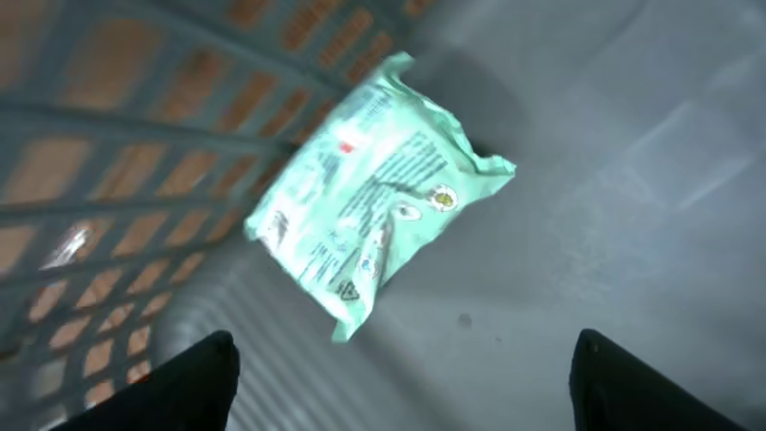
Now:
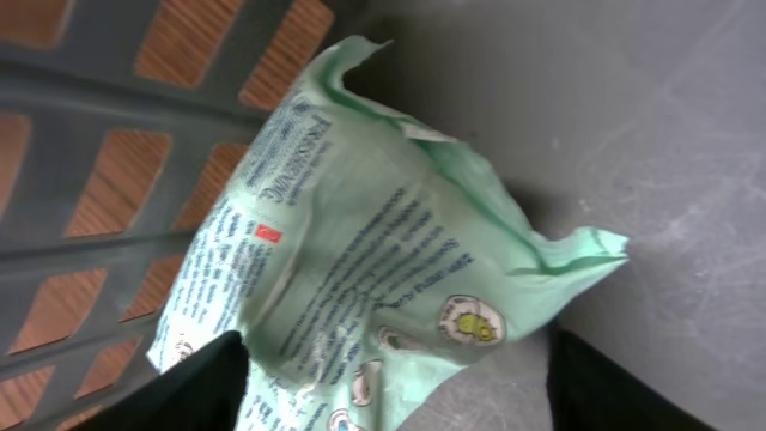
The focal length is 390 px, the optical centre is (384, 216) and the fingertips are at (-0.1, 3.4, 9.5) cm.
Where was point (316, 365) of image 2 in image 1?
[357, 225]
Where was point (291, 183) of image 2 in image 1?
[367, 122]
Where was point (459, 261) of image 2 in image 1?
[441, 164]
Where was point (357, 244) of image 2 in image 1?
[393, 156]
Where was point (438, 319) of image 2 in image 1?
[427, 196]
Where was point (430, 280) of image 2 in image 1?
[426, 176]
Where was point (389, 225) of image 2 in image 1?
[411, 147]
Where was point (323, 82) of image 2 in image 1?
[388, 75]
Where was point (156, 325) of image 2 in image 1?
[259, 199]
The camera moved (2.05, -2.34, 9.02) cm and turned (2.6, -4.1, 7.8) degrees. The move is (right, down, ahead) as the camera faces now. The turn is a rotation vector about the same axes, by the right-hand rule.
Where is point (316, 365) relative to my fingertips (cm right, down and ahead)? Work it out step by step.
In image 1: (357, 225)
Lens distortion: small
Without the rotation = (357, 225) rotated by (-2.6, 4.1, -7.8) degrees = (388, 244)
Shift in y = 244 - 365 = -121 px
Pixels from centre = 244 - 216 = 28 px
Depth = (focal length * move down - pixels from centre * move ahead) / shift = (390 * (-2.34) - 28 * 9.02) / (-121) = (-912.6 - 252.56) / (-121) = -1165.16 / (-121) = 9.6 cm
Right of the camera = (x - centre x) * depth / focal length = (316 - 384) * 9.6 / 390 = -1.7 cm
Down from the camera = (y - centre y) * depth / focal length = (365 - 216) * 9.6 / 390 = 3.7 cm
Offset = (right, down, depth) - fingertips = (-1.7, 3.7, 9.6) - (-0.1, 3.4, 9.5) = (-1.6, 0.3, 0.1) cm
Between the fingers? yes
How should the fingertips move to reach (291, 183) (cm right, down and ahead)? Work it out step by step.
In image 1: (367, 122)
Lens distortion: small
Without the rotation = (367, 122) rotated by (-2.6, 4.1, -7.8) degrees = (384, 142)
Shift in x = 384 - 291 = 93 px
Pixels from centre = 384 - 384 = 0 px
Depth = (focal length * move right - pixels from centre * move ahead) / shift = (390 * 2.05 - 0 * 9.02) / 93 = (799.5 - 0) / 93 = 799.5 / 93 = 8.6 cm
Right of the camera = (x - centre x) * depth / focal length = (291 - 384) * 8.6 / 390 = -2.1 cm
Down from the camera = (y - centre y) * depth / focal length = (183 - 216) * 8.6 / 390 = -0.7 cm
Offset = (right, down, depth) - fingertips = (-2.1, -0.7, 8.6) - (-0.1, 3.4, 9.5) = (-2.0, -4.1, -0.9) cm
Between the fingers? no
